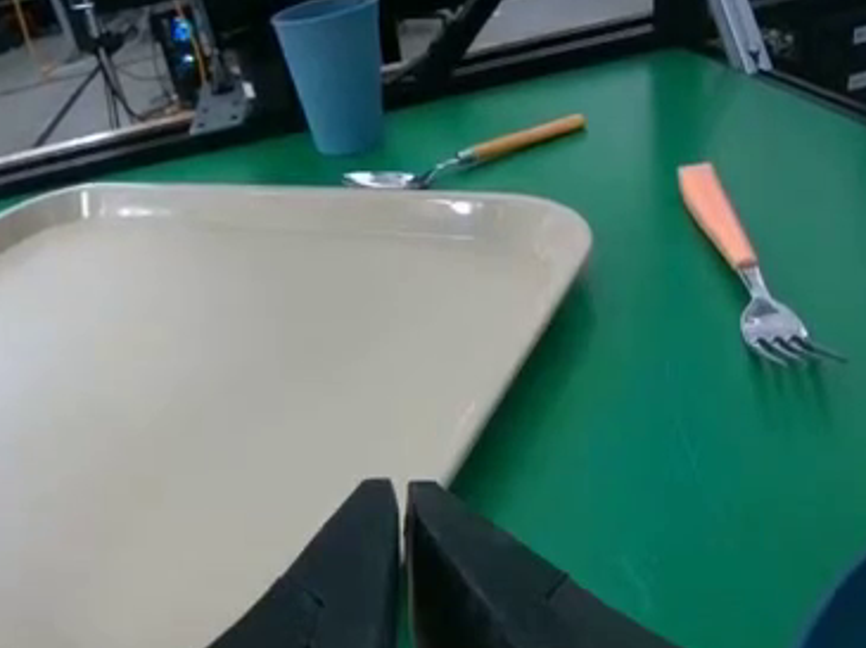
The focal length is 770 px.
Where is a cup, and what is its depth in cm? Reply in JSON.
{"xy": [326, 27], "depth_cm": 53.5}
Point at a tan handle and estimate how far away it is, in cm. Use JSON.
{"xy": [705, 195], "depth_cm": 38.4}
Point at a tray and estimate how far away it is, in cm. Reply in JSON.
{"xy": [29, 461], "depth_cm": 33.9}
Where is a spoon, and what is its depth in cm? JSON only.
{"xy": [520, 141], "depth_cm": 50.7}
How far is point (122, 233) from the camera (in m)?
0.54
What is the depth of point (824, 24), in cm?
60.6
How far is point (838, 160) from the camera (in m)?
0.41
